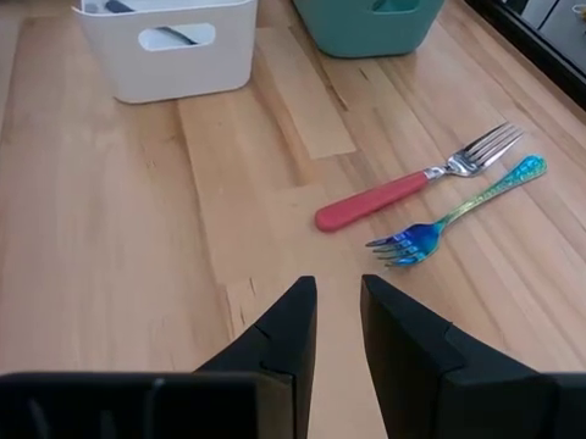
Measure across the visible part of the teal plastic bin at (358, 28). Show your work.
Physical size ~ 12.4 cm
Edge pixels: (308, 28), (429, 28)
Size in pixels = 429 - 308 = 121 px
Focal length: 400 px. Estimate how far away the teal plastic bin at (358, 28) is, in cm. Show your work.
Depth = focal length * physical size / size in pixels = 400 * 12.4 / 121 = 41.0 cm
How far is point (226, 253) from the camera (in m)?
0.265
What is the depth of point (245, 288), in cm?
25.1
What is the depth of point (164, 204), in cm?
28.4
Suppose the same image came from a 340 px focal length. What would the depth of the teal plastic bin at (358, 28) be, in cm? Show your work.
Depth = focal length * physical size / size in pixels = 340 * 12.4 / 121 = 34.8 cm
